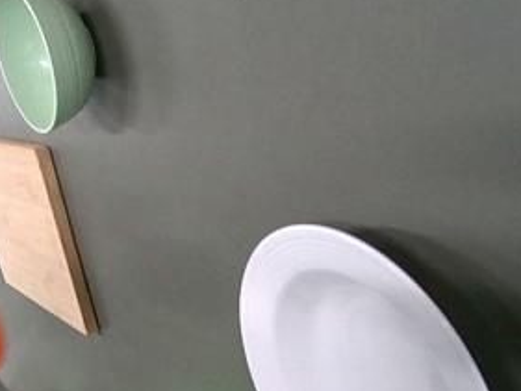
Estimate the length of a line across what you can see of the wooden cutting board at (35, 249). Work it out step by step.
Real size ≈ 23.8 cm
Edge pixels: (4, 140), (54, 314)
Apparent size = sqrt((54 - 4)^2 + (314 - 140)^2) = 181 px
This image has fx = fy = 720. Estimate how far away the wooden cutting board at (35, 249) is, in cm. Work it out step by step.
Depth = focal length * real size / apparent size = 720 * 23.8 / 181 = 94.7 cm
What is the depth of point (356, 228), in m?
0.43
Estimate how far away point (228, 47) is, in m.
0.47
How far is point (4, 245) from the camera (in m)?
1.07
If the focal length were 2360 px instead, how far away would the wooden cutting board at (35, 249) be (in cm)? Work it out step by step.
Depth = focal length * real size / apparent size = 2360 * 23.8 / 181 = 310.3 cm
